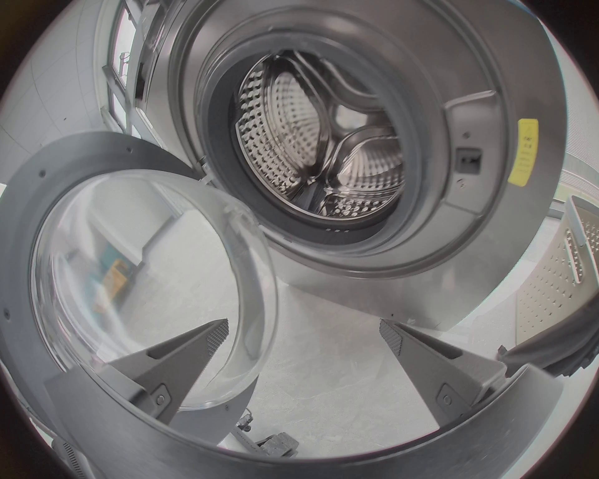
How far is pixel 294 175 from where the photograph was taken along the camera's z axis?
0.525 metres

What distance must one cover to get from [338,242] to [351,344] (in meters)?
0.338

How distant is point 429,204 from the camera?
125 mm

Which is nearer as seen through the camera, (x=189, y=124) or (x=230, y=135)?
(x=189, y=124)

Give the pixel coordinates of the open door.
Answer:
(144, 274)

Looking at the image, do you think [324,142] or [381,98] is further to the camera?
[324,142]

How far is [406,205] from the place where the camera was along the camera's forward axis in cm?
14.0

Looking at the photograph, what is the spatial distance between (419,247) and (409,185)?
0.287ft

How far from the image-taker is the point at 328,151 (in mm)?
424

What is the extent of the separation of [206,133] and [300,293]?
565 mm

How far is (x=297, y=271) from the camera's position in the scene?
43.6 cm

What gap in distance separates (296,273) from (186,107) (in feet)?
1.428

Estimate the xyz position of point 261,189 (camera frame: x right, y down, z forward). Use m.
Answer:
(-0.081, -0.105, 0.326)

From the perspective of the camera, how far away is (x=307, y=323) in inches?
20.09

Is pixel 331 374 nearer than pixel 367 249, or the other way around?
pixel 367 249

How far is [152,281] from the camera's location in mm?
1308

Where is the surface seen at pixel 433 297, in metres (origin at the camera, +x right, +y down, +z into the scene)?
(0.225, 0.097, 0.217)

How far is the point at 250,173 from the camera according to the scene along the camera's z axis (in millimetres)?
309
